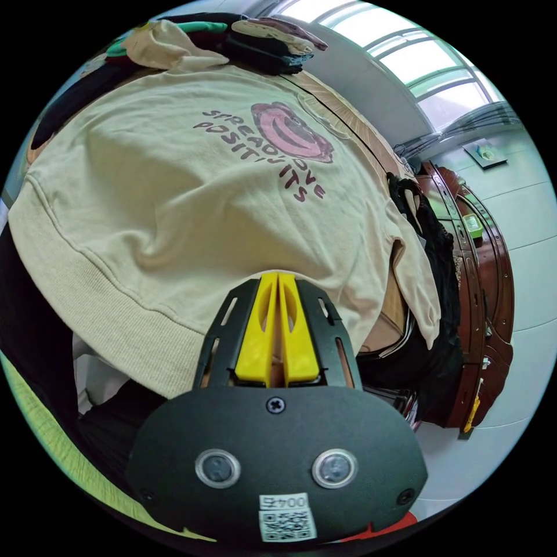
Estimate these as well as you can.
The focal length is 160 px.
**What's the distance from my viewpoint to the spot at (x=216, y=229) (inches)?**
6.5 inches

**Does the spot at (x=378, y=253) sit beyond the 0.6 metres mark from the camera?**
no

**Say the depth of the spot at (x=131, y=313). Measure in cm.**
11.6 centimetres

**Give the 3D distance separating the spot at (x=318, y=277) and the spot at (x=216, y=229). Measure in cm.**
14.1 centimetres

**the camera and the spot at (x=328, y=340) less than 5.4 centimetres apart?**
no

